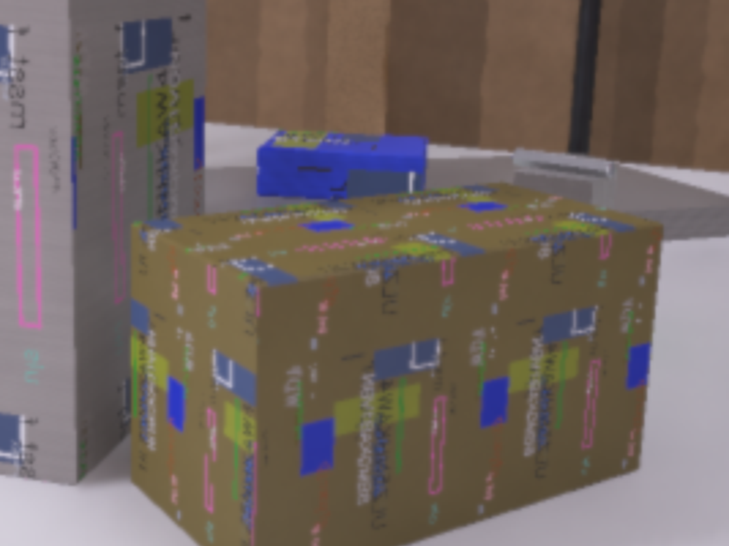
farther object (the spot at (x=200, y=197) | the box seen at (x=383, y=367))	the spot at (x=200, y=197)
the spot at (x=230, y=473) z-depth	25.4 centimetres
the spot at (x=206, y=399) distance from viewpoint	25.9 centimetres
